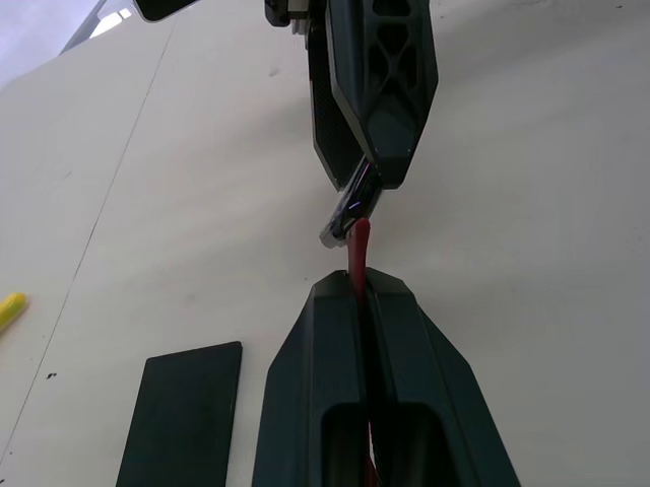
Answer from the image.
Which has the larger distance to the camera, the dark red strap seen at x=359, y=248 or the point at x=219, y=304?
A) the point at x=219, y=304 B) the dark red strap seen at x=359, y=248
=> A
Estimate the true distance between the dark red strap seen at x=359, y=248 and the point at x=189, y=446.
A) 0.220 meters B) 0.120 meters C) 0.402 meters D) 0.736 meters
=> B
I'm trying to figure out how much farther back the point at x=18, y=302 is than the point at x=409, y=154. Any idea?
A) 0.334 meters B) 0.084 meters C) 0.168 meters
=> C
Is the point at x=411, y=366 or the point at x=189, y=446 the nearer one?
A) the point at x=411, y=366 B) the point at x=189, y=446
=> A
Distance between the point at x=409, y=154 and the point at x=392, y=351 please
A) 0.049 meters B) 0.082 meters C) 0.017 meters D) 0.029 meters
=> A
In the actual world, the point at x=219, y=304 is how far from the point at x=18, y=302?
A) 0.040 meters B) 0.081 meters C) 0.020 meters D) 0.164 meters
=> D
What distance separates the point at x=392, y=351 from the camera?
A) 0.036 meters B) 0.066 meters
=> B
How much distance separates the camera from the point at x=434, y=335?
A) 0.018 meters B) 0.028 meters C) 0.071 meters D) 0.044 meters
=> C
